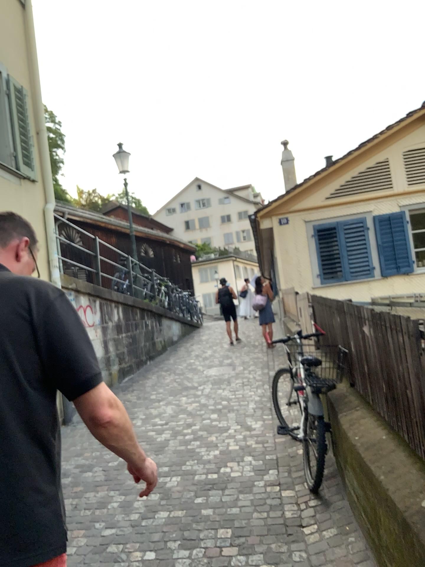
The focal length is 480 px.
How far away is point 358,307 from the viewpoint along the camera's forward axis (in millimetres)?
2709

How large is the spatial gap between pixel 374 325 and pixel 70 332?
169cm

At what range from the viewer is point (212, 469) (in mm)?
3906

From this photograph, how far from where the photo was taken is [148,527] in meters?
3.06

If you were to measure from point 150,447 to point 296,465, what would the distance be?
151 cm

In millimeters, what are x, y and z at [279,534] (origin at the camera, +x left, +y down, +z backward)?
(-387, 1486, -2816)

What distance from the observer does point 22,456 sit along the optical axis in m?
1.03

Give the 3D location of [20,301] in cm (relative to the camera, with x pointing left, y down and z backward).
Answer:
(44, 4, -108)

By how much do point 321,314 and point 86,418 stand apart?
325 cm

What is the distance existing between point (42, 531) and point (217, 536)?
2118 millimetres

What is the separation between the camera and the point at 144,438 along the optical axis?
4.84 metres

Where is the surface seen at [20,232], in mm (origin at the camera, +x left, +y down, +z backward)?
(540, -138, -1333)

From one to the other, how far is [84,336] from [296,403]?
355 centimetres

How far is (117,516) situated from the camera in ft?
10.7

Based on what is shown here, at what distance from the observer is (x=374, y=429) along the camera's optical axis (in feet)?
8.46

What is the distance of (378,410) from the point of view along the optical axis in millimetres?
2479

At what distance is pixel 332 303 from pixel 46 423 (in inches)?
118

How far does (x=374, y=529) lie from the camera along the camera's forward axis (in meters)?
2.29
